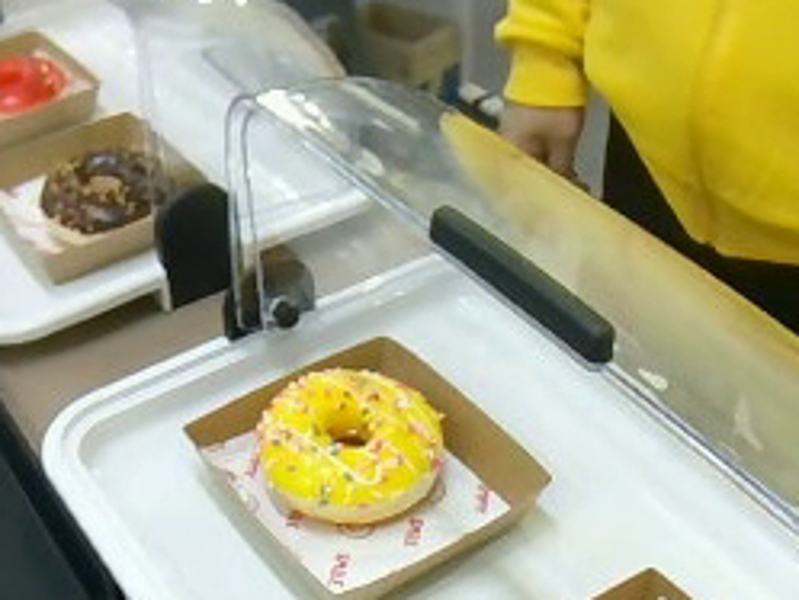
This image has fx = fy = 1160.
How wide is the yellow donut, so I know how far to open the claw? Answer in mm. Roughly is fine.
88mm
